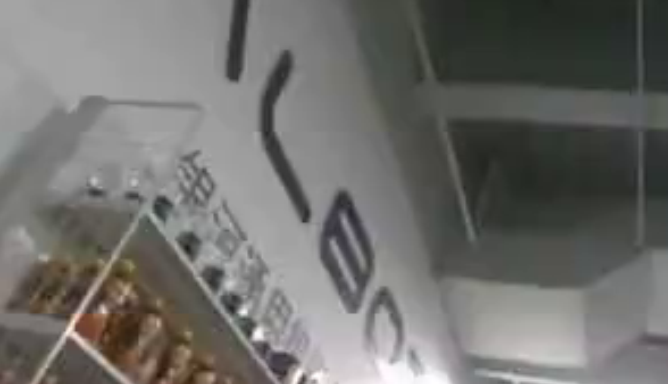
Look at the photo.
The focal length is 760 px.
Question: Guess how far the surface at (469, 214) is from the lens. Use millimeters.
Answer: 4907 mm

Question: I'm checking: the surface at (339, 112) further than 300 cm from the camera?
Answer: yep

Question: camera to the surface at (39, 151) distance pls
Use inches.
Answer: 80.5 in

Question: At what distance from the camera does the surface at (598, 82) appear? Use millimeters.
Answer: 3764 mm

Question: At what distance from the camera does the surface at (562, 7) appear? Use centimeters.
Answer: 419.3 cm

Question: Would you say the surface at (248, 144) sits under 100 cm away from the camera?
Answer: nope

